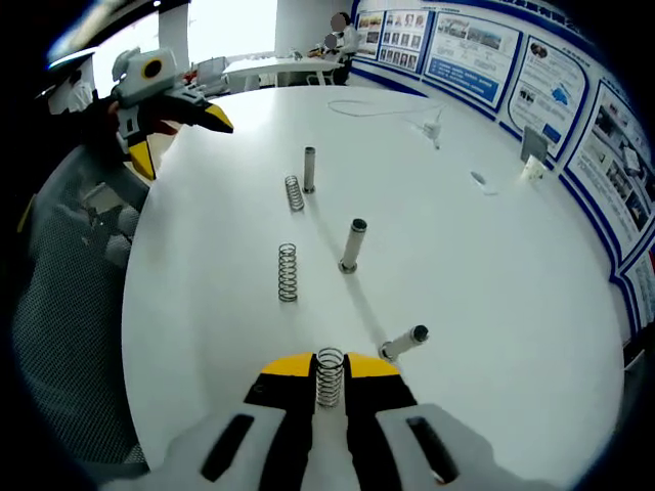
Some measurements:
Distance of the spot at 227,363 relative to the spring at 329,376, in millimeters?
83

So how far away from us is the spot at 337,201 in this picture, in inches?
9.9

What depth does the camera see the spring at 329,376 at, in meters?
0.115

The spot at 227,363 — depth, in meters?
0.137

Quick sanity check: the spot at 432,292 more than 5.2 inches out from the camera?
Yep.

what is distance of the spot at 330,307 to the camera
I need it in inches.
6.9

